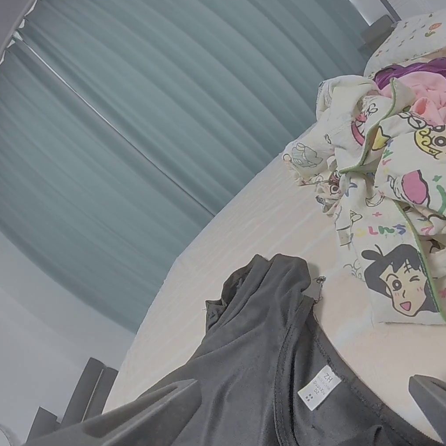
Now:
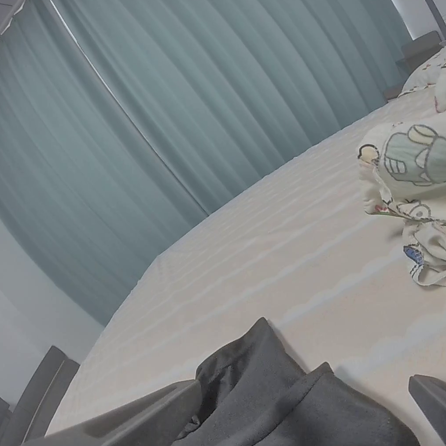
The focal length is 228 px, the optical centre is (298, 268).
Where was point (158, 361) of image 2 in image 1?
[198, 306]
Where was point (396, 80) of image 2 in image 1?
[361, 65]
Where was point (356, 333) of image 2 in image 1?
[299, 243]
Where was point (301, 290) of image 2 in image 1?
[278, 235]
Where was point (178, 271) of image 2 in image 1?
[199, 258]
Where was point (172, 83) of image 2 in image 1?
[162, 106]
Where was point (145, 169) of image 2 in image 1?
[152, 185]
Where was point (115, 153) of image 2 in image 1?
[122, 175]
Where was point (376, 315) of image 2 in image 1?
[308, 233]
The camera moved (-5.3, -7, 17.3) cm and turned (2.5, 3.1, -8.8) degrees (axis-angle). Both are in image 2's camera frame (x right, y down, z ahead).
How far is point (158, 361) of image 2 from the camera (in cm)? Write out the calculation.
In image 1: (198, 306)
Lens distortion: too large to triangulate
Depth by eye ≈ 28.8 cm
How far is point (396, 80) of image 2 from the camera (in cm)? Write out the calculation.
In image 1: (361, 65)
Lens distortion: too large to triangulate
Depth by eye ≈ 111.4 cm
